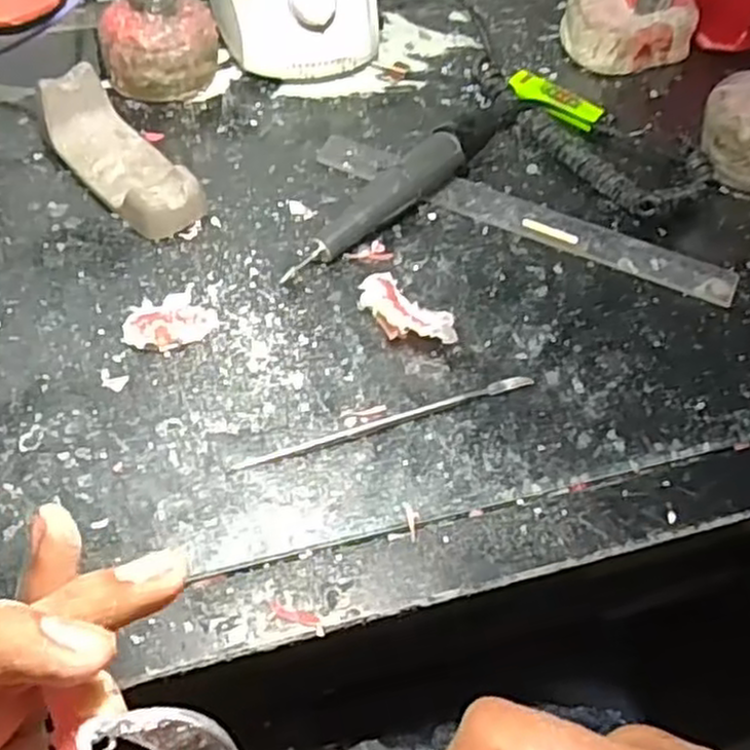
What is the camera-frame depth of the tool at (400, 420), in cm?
38.3
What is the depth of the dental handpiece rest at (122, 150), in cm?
47.0
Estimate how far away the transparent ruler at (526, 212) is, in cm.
48.2
